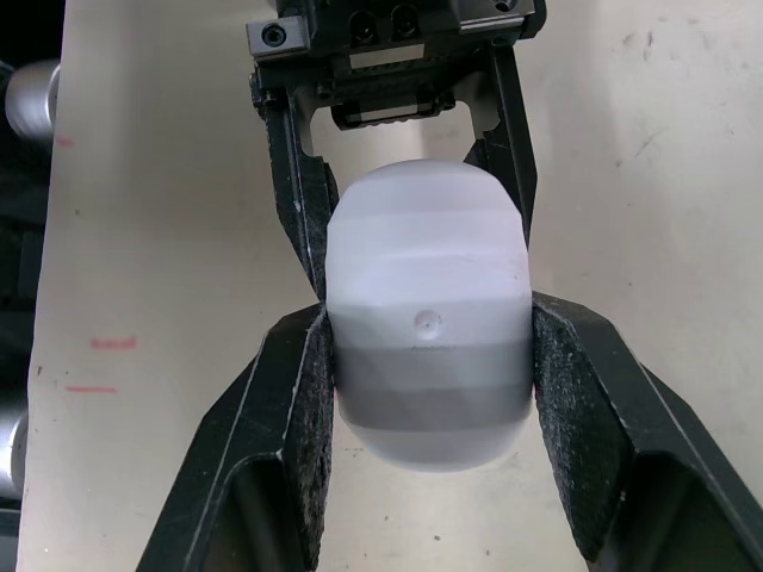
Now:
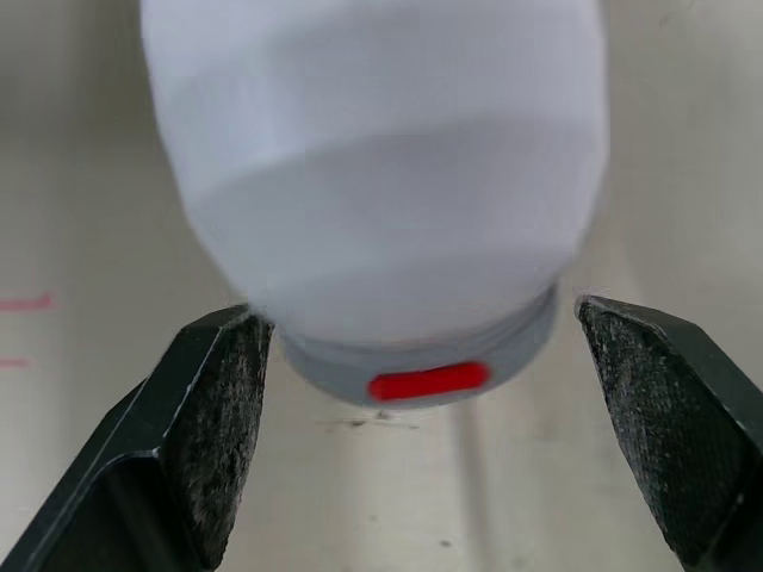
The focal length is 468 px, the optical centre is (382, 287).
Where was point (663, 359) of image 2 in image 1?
on the gripper
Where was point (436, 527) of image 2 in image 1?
[429, 526]
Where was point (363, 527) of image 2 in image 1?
[376, 524]
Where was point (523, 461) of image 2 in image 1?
[495, 481]
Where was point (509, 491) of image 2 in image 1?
[483, 502]
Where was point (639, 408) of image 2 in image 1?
on the gripper
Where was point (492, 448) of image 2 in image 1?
[473, 471]
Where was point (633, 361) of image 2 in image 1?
on the gripper
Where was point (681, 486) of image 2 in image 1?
on the gripper
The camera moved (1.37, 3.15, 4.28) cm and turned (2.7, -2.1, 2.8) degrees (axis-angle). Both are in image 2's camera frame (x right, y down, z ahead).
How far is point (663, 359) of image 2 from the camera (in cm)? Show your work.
Same point in image 1: it moves with the camera, so can't triangulate
Estimated depth ≈ 7.2 cm
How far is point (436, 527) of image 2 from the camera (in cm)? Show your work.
Same point in image 1: (429, 526)
Lens distortion: small
Without the rotation = (429, 526) rotated by (-2.7, 2.1, -2.8) degrees = (460, 553)
Parallax in y = 553 - 527 = 26 px
Pixels from centre = 553 - 287 = 266 px
Depth = (focal length × move down - pixels from centre × move ahead) / parallax = (468 × 3.15 - 266 × 4.28) / 26 = (1474.2 - 1138.48) / 26 = 335.72 / 26 = 12.9 cm
